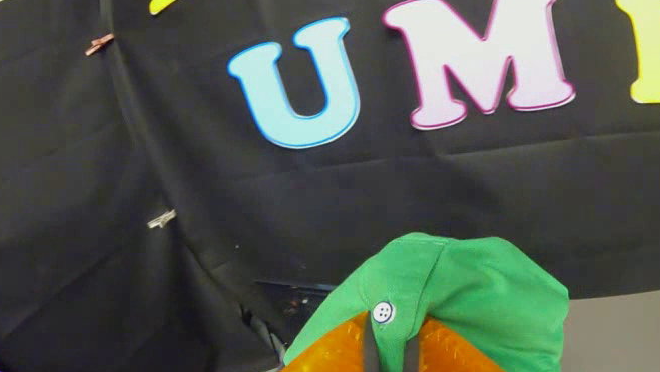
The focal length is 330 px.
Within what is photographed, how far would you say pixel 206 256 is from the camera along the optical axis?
1121 mm

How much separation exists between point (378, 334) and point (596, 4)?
2.440 ft

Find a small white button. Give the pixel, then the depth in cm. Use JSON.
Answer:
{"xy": [384, 312], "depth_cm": 12.3}

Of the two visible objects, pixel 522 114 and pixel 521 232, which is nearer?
pixel 522 114

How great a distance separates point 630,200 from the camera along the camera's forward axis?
21.28 inches

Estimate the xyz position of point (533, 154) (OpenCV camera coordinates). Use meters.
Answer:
(0.430, -0.076, 0.602)

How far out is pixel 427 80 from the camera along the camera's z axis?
61.9cm

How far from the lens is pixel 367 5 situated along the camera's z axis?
587 mm

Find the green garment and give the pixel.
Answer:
[486, 295]

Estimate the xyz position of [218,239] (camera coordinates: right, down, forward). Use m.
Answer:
(-0.392, 0.208, 1.086)

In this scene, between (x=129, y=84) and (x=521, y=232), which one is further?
(x=129, y=84)

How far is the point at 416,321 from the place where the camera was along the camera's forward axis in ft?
0.38

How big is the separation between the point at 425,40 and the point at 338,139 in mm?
321

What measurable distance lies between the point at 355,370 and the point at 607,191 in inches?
30.86

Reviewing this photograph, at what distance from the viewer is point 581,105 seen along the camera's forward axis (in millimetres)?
511

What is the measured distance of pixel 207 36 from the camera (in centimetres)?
75.5

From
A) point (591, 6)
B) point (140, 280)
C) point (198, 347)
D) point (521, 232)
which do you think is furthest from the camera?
point (198, 347)

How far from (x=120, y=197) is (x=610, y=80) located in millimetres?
1384

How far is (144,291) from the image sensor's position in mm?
974
